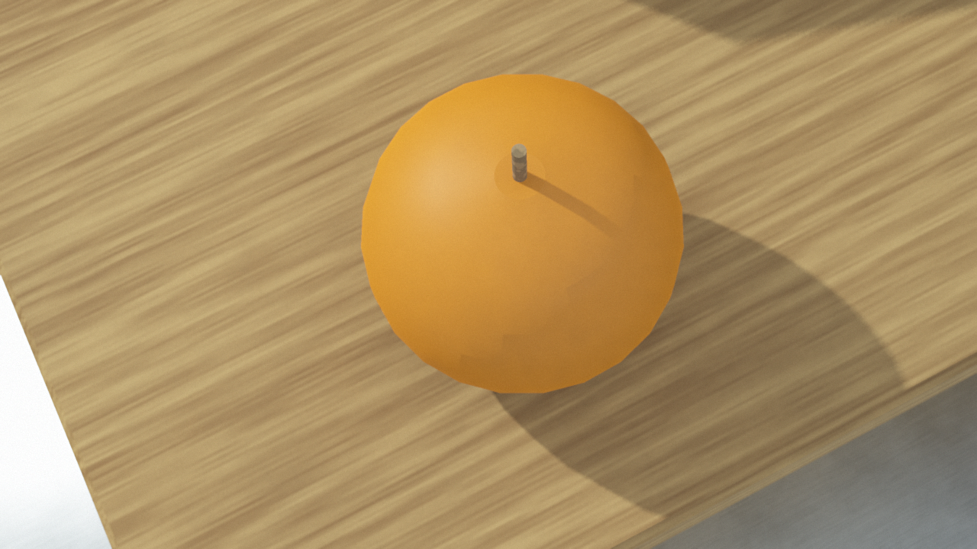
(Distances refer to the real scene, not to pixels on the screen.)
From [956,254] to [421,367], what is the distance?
0.116 m

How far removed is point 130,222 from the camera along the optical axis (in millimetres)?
276

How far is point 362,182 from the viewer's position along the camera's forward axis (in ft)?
0.909

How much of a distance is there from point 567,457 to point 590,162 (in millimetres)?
69

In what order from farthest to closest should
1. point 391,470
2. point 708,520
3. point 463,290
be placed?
point 708,520, point 391,470, point 463,290

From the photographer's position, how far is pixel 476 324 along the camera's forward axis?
21.7 centimetres

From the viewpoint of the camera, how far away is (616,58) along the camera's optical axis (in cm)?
28.5

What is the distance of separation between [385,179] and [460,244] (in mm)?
22

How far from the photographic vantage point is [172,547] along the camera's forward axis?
0.252m

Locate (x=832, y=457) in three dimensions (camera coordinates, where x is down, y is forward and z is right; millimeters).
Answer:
(142, 978, 268)

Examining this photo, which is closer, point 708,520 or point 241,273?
point 241,273

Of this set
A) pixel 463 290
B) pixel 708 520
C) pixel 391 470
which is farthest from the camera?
pixel 708 520

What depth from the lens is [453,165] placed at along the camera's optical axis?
0.217 meters

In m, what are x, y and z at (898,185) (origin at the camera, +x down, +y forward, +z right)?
(-0.019, 0.272, 0.089)

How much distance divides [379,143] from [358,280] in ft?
0.106

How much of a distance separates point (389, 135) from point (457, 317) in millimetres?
76

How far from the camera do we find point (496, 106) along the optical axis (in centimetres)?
22.3

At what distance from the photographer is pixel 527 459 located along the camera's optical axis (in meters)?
0.256

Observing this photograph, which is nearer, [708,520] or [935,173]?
[935,173]

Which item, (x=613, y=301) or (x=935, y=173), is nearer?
(x=613, y=301)

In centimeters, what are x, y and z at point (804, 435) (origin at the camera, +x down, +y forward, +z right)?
(3.3, 25.5, 6.4)

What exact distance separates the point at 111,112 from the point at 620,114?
0.123 meters

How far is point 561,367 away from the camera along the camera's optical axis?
8.84 inches
